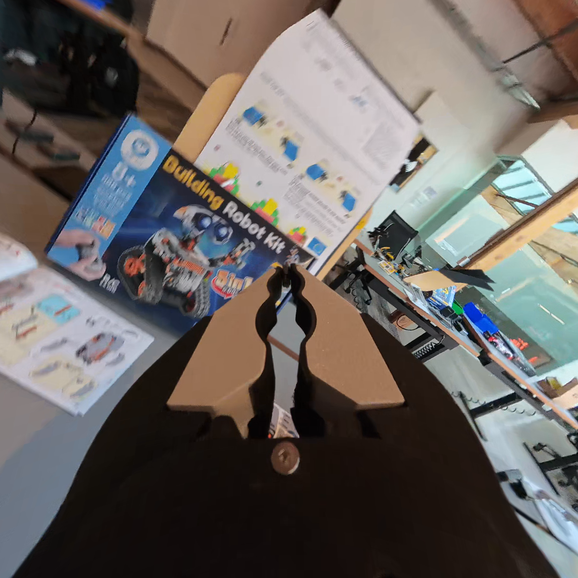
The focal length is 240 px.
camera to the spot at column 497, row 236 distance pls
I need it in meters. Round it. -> 2.58 m from the camera.
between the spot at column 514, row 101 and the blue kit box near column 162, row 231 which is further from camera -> The spot at column 514, row 101, by depth.
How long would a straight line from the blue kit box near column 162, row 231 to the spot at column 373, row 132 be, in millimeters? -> Around 385 mm, point to point.
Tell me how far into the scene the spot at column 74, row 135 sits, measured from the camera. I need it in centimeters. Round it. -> Estimated at 177 cm.
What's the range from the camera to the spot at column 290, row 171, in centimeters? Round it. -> The depth is 42 cm.
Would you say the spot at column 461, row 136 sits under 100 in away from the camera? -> no
